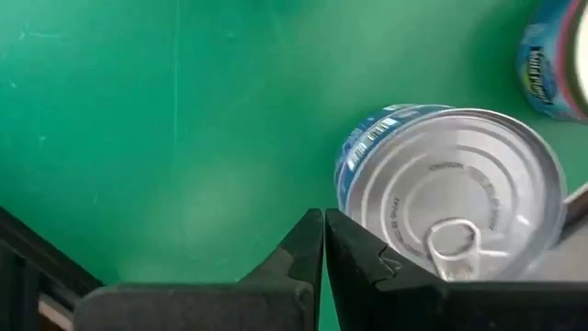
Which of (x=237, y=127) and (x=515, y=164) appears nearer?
(x=515, y=164)

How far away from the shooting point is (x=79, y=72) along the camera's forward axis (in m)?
0.164

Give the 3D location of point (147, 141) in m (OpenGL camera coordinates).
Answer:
(-0.088, 0.016, -0.174)

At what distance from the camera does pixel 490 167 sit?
0.353 ft

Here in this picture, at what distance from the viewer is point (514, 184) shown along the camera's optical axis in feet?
0.360

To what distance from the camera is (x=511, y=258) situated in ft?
0.376

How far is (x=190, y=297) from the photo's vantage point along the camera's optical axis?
1.36 inches

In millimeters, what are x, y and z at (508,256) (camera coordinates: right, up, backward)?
(83, -35, -115)

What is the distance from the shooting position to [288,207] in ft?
0.601

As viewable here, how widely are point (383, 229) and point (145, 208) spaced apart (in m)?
0.146

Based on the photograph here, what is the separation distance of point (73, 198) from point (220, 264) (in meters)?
0.100

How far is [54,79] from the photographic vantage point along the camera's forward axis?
165mm

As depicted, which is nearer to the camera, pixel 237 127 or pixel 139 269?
pixel 237 127

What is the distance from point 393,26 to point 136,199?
0.179 metres

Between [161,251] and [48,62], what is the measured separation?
12.7 cm

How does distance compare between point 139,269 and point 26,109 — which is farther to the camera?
point 139,269

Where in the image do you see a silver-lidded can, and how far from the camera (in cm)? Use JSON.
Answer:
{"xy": [448, 199], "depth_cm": 11.0}

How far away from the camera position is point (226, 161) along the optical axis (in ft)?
0.579
